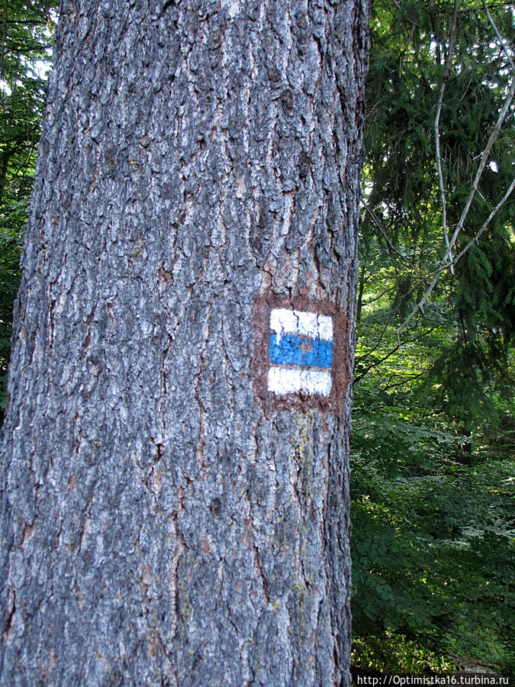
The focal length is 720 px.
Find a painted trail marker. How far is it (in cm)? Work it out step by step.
Pixel: (300, 353)
Edge pixels: (297, 310), (302, 391)
Apparent size = sqrt((302 - 297)^2 + (391 - 310)^2) = 81 px
Real size: about 10.0 cm
Depth = focal length * real size / apparent size = 720 * 10.0 / 81 = 88.9 cm
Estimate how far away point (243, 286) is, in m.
0.850
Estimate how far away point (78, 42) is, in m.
0.922
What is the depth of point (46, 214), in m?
0.900
